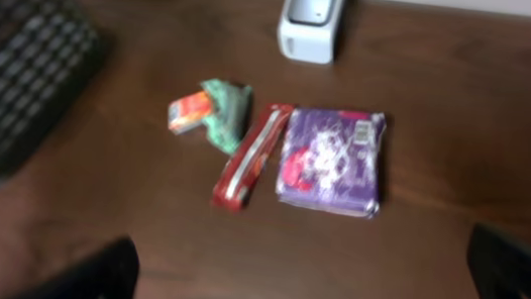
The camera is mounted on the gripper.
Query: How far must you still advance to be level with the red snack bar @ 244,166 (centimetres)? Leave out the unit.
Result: 32.6
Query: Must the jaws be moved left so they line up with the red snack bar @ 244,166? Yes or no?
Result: Yes
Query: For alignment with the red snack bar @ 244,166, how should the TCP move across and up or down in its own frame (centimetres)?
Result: 7.2 left, 15.3 down
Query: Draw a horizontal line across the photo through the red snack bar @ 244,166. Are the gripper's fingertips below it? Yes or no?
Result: Yes
